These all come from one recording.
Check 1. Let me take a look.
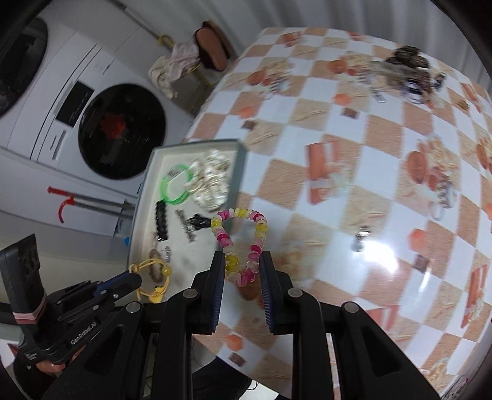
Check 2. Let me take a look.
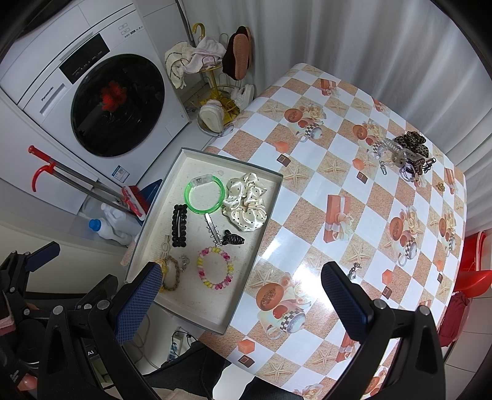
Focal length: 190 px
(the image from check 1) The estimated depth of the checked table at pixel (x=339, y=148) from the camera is 23.9 cm.
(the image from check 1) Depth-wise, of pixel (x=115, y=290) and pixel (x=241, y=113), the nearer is pixel (x=115, y=290).
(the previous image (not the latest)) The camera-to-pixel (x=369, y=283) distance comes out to 18.5 cm.
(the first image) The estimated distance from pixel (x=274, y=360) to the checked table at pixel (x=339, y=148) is 32.4 cm.
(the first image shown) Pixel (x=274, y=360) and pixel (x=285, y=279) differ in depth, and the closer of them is pixel (x=285, y=279).
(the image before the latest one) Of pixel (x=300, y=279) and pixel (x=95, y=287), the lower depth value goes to pixel (x=95, y=287).
